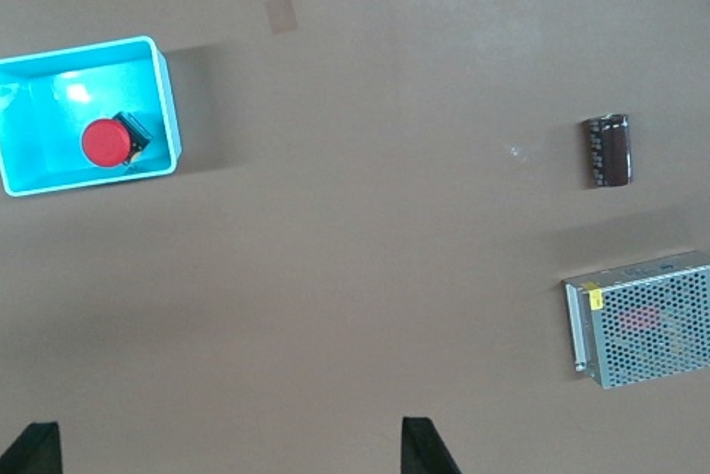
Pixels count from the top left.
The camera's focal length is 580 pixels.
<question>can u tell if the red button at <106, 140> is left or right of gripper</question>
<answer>left</answer>
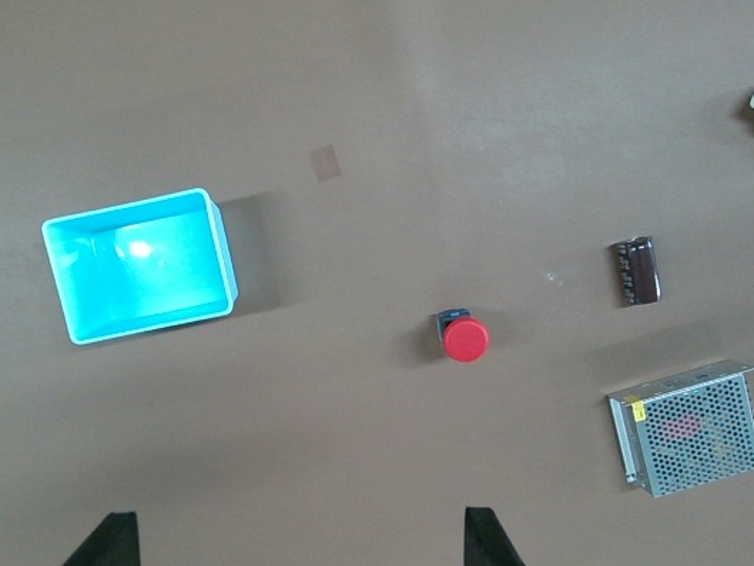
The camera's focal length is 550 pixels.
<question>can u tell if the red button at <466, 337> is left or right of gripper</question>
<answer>right</answer>
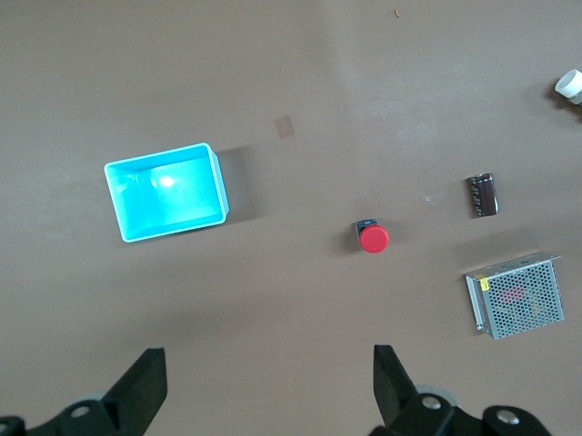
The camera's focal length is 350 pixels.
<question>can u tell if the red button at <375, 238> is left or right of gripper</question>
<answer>right</answer>
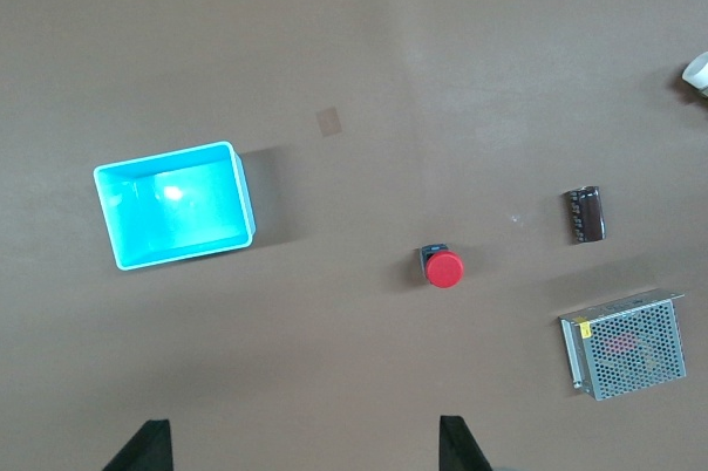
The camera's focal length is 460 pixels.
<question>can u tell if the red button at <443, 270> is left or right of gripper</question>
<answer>right</answer>
